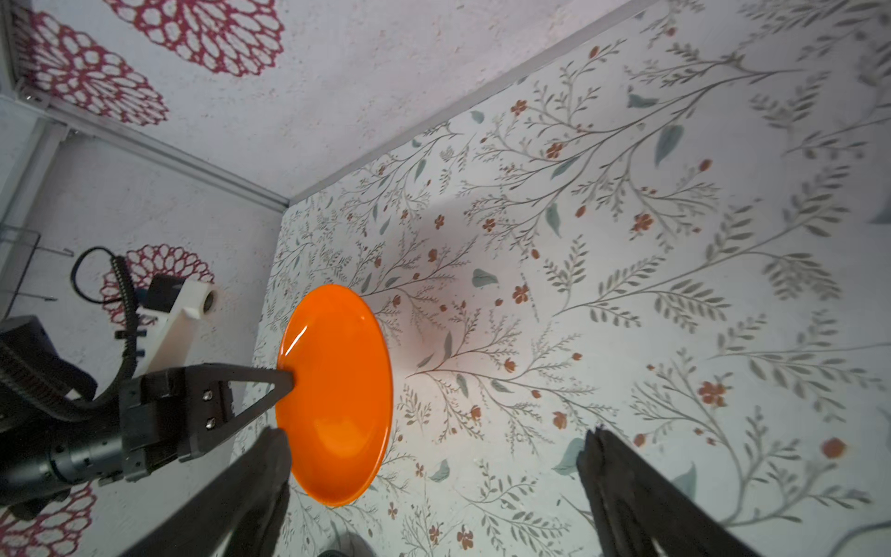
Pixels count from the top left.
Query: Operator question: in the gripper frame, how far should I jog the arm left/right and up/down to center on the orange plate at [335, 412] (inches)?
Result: 3.4 inches to the left, 5.0 inches down
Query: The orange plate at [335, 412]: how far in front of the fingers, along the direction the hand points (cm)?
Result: about 12.0 centimeters
